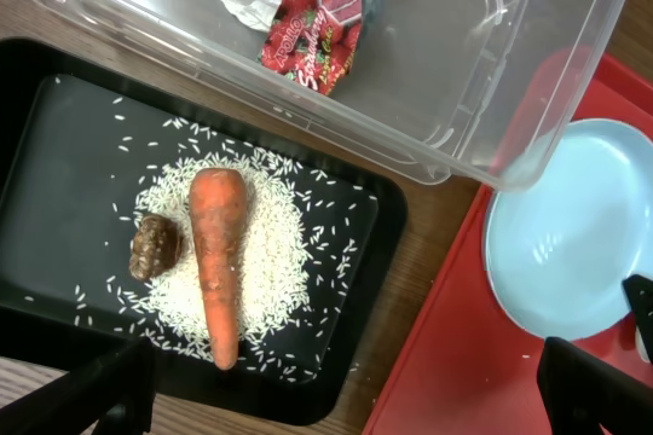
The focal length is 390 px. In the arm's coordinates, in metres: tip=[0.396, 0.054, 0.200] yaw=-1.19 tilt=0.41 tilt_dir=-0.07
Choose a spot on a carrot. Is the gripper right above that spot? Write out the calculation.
Carrot: at (218, 191)
Going straight down, the gripper lands at: (299, 239)
Offset right in the image ≈ -0.053 m
Offset up in the image ≈ 0.037 m
Image right, in the arm's axes = (cos(yaw), sin(yaw)) = (cos(-1.19), sin(-1.19)) = (0.372, -0.928)
Image up, in the arm's axes = (-sin(yaw), cos(yaw)) = (0.928, 0.372)
Move = offset right * image right + offset up * image up = -0.053 * (0.372, -0.928) + 0.037 * (0.928, 0.372) = (0.015, 0.063) m
Goal = tip + move = (0.396, 0.054) + (0.015, 0.063) = (0.411, 0.117) m
Distance to move = sqrt(0.015^2 + 0.063^2) = 0.065 m
Lined up (within 0.02 m)? 0.065 >= 0.02, so no
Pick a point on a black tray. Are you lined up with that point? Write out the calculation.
Black tray: at (18, 330)
Going straight down, the gripper lands at: (299, 239)
Offset right in the image ≈ -0.189 m
Offset up in the image ≈ -0.058 m
Image right, in the arm's axes = (cos(yaw), sin(yaw)) = (cos(-1.19), sin(-1.19)) = (0.372, -0.928)
Image up, in the arm's axes = (-sin(yaw), cos(yaw)) = (0.928, 0.372)
Move = offset right * image right + offset up * image up = -0.189 * (0.372, -0.928) + (-0.058) * (0.928, 0.372) = (-0.124, 0.154) m
Goal = tip + move = (0.396, 0.054) + (-0.124, 0.154) = (0.272, 0.208) m
Distance to move = sqrt((-0.124)^2 + 0.154^2) = 0.198 m
Lined up (within 0.02 m)? 0.198 >= 0.02, so no
